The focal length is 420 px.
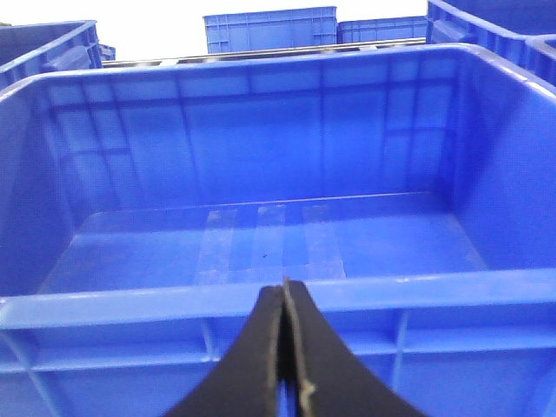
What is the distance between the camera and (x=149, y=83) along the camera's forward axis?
39.8 cm

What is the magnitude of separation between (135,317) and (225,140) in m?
0.302

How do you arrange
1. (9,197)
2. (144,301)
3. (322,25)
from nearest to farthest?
(144,301), (9,197), (322,25)

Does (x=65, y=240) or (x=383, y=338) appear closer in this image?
(x=383, y=338)

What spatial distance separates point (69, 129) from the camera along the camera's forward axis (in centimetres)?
42.1

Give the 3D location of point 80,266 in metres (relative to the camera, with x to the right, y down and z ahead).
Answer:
(-0.189, 0.063, 0.402)

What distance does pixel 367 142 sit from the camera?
428mm

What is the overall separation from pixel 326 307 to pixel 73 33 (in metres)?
0.581

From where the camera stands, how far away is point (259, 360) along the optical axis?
0.078 meters

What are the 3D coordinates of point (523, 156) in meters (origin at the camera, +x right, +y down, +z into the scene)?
(0.169, -0.030, 0.300)

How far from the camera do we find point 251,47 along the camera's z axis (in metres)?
1.129

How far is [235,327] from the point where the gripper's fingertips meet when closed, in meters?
0.040

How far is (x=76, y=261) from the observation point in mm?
408

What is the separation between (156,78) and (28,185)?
146 mm

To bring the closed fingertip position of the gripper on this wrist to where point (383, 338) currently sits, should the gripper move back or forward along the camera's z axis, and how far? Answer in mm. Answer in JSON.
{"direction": "forward", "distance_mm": 37}

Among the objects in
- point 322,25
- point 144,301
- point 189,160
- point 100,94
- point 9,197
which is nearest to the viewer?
point 144,301

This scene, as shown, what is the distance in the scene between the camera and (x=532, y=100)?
285 millimetres

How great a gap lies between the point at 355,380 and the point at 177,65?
376 millimetres

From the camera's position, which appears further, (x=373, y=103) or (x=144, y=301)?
(x=373, y=103)

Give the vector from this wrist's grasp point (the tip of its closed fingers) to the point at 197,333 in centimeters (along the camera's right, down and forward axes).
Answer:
(-3.1, 1.6, 3.7)

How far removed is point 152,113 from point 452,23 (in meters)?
0.373

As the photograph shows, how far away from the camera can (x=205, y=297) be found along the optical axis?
145 mm

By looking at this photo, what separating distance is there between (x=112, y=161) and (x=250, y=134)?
0.478ft

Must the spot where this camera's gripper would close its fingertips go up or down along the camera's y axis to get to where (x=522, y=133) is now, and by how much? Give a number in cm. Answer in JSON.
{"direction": "up", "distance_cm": 7.8}

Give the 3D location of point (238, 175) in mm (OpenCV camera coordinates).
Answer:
(-45, -25, 447)

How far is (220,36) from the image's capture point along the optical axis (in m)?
1.120

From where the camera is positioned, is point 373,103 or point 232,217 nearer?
point 373,103
